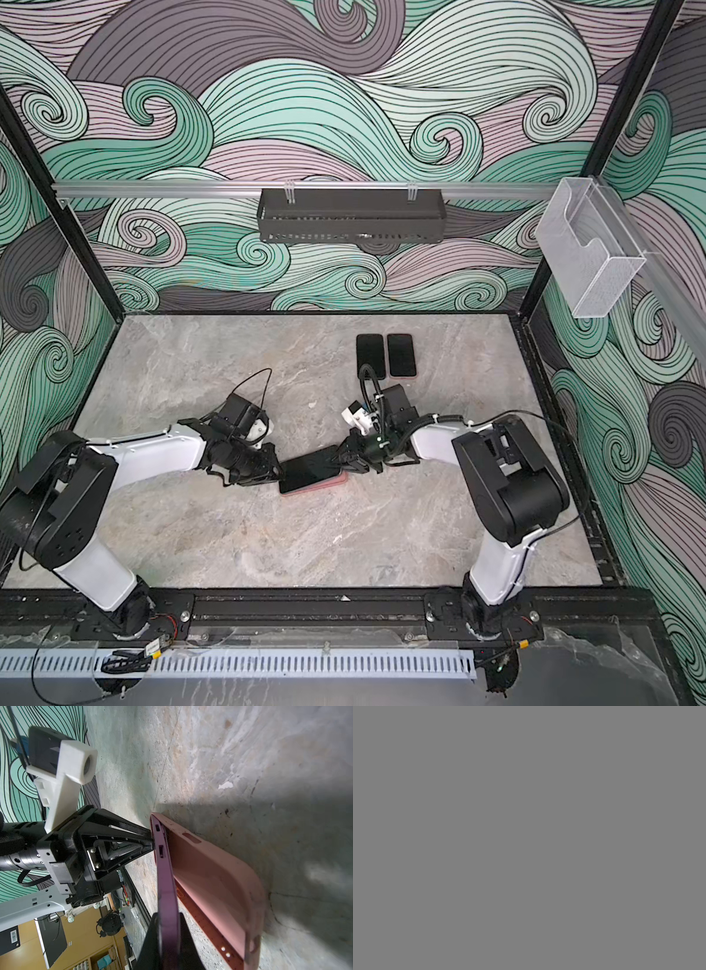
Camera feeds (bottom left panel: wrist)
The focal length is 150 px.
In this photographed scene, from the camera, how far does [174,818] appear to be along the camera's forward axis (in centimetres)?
15.8

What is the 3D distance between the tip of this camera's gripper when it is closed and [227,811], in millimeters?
78

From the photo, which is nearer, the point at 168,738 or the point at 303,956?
the point at 303,956

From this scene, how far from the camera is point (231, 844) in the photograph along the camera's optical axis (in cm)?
10.7

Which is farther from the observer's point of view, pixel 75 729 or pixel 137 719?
pixel 75 729

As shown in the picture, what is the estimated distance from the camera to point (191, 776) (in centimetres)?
12.4

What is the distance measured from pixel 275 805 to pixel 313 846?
2.4 centimetres

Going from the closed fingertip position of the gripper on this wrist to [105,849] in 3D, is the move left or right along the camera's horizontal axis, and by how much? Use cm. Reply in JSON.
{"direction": "left", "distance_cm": 8.2}

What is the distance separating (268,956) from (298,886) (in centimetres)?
5.6

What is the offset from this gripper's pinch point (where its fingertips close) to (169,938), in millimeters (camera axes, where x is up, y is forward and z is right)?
(11, -33, 4)

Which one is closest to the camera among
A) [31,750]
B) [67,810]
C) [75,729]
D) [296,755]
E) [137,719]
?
[296,755]

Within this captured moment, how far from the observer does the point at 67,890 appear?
0.503 feet

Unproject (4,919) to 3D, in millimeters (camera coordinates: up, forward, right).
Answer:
(-161, 298, -365)

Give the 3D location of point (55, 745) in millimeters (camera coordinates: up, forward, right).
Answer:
(73, 119, -102)

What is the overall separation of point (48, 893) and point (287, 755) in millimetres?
490

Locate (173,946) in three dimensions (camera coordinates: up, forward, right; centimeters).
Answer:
(-4.2, 6.2, -0.1)

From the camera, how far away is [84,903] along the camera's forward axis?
38.2cm

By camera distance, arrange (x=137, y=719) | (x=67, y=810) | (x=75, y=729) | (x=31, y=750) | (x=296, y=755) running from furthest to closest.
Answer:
(x=75, y=729) > (x=137, y=719) > (x=67, y=810) > (x=31, y=750) > (x=296, y=755)

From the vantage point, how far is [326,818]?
0.214 feet

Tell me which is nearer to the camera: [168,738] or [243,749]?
[243,749]

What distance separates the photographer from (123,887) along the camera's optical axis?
45.3 centimetres

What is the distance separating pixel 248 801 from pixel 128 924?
0.69m

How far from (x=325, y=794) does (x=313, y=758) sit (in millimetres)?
15

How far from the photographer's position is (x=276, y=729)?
71 mm

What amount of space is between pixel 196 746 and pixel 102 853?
0.14 m

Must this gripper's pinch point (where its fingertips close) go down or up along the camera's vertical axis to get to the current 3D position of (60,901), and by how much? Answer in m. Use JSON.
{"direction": "down", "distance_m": 0.098}

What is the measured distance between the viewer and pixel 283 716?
0.07 m
